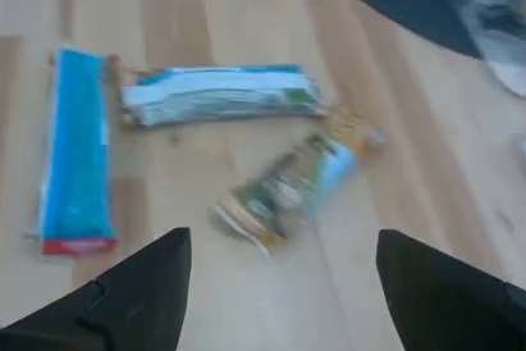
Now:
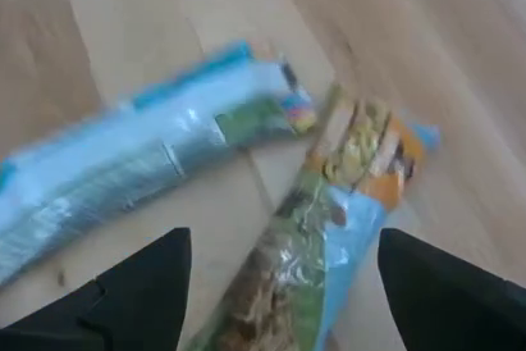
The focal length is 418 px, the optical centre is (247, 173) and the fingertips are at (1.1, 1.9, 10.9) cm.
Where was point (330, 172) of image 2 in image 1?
[333, 133]
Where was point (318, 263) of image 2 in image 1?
[320, 168]
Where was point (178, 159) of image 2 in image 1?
[258, 102]
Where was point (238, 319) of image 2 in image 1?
[277, 175]
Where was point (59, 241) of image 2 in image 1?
[185, 118]
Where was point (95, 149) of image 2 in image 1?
[217, 81]
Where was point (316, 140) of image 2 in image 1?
[325, 122]
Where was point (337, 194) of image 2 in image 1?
[335, 143]
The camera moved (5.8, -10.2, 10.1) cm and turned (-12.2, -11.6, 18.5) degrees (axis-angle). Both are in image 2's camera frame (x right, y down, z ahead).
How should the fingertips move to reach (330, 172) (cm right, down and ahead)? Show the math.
Same point in image 1: (333, 133)
Lens distortion: small
Corrected for the turn = (333, 133) rotated by (12.2, 11.6, -18.5) degrees = (397, -8)
Parallax in y = -8 - 172 = -180 px
Pixels from centre = -8 - 173 = -181 px
Depth = (focal length * move down - pixels from centre * move ahead) / parallax = (418 * (-10.2) - (-181) * 10.1) / (-180) = (-4263.6 - (-1828.1)) / (-180) = -2435.5 / (-180) = 13.5 cm
Right of the camera = (x - centre x) * depth / focal length = (330 - 247) * 13.5 / 418 = 2.7 cm
Down from the camera = (y - centre y) * depth / focal length = (172 - 173) * 13.5 / 418 = 0.0 cm
From the fingertips = (right, down, depth) - fingertips = (2.7, 0.0, 13.5) - (1.1, 1.9, 10.9) = (1.6, -1.9, 2.6) cm
Is that point where the fingertips would close? no
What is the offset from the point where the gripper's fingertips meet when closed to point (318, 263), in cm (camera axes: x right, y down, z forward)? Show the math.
Same point in image 1: (320, 168)
Lens distortion: small
Corrected for the turn = (320, 168) rotated by (12.2, 11.6, -18.5) degrees = (393, 36)
Parallax in y = 36 - 263 = -227 px
Pixels from centre = 36 - 173 = -137 px
Depth = (focal length * move down - pixels from centre * move ahead) / parallax = (418 * (-10.2) - (-137) * 10.1) / (-227) = (-4263.6 - (-1383.7)) / (-227) = -2879.9 / (-227) = 12.7 cm
Right of the camera = (x - centre x) * depth / focal length = (318 - 247) * 12.7 / 418 = 2.2 cm
Down from the camera = (y - centre y) * depth / focal length = (263 - 173) * 12.7 / 418 = 2.7 cm
From the fingertips = (right, down, depth) - fingertips = (2.2, 2.7, 12.7) - (1.1, 1.9, 10.9) = (1.1, 0.8, 1.8) cm
Is that point where the fingertips would close? maybe
